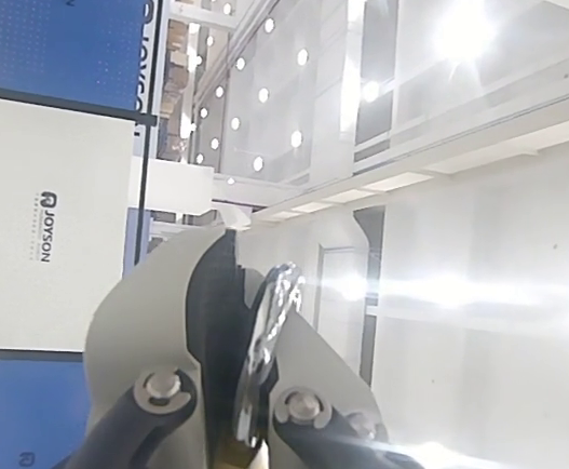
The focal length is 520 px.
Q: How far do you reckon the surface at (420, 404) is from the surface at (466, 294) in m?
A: 1.24
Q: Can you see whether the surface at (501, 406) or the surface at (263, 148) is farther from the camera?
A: surface at (263, 148)
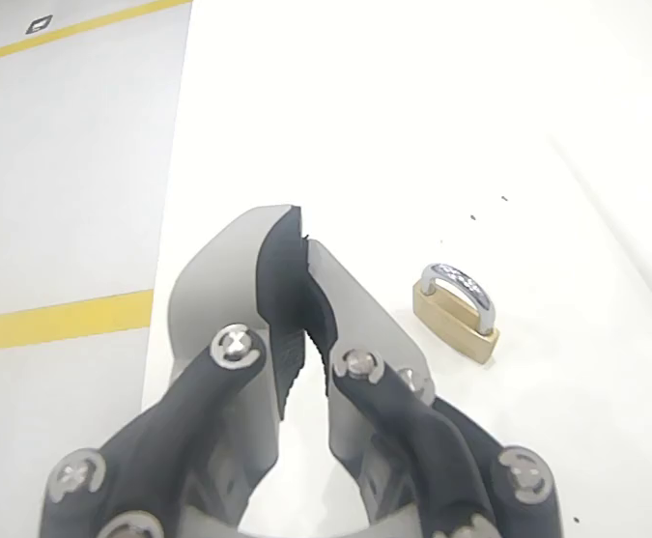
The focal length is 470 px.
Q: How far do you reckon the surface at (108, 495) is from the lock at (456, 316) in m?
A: 0.18
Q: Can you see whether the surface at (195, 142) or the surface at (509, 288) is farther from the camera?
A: surface at (195, 142)
